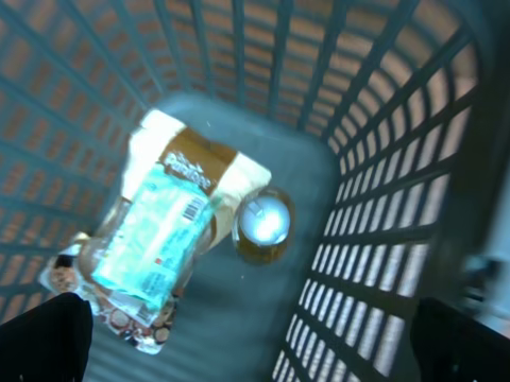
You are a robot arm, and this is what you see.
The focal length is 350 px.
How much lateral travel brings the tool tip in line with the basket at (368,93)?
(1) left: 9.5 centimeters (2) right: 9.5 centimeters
(2)
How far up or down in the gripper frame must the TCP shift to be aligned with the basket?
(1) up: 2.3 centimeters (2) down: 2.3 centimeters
(1)
